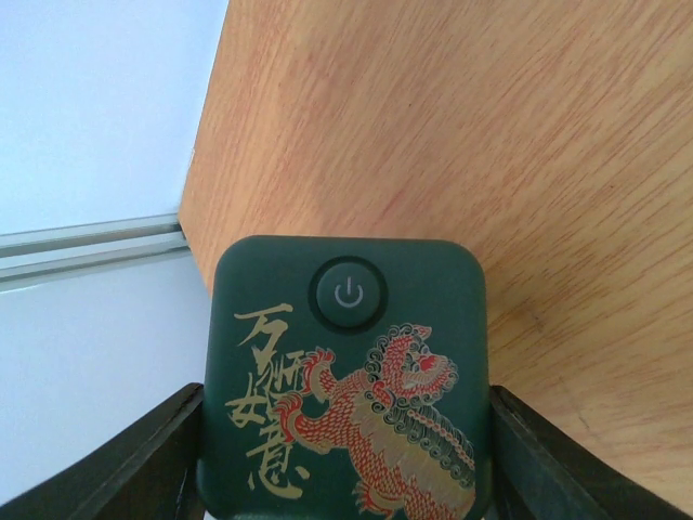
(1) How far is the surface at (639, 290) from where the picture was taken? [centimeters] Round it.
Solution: 9 cm.
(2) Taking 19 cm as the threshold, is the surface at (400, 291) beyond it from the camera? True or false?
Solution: False.
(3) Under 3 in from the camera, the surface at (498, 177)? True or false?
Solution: False.
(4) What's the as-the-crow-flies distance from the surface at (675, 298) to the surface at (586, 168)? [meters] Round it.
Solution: 0.03 m.
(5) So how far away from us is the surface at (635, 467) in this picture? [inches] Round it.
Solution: 4 in.
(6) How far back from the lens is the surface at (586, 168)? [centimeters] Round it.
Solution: 9 cm.
